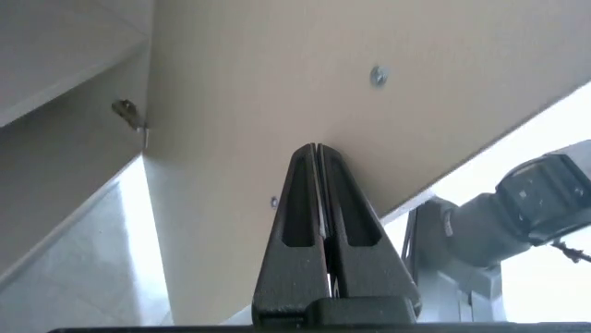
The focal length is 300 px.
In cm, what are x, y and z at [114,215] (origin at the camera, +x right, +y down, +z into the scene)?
(-39.5, 9.9, 65.9)

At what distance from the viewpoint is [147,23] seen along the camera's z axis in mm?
400

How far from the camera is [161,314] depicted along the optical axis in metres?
0.614

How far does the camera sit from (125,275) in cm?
61.8

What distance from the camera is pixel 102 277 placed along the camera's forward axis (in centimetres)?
59.3

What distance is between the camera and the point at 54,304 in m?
0.539

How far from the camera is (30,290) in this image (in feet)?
1.751

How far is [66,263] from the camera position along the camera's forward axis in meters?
0.578

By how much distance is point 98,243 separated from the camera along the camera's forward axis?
0.622 m

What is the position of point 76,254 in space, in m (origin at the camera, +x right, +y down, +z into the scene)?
(-0.431, 0.168, 0.592)

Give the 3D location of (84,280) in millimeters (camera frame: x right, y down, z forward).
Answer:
(-405, 214, 577)

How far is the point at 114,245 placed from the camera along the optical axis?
0.634m
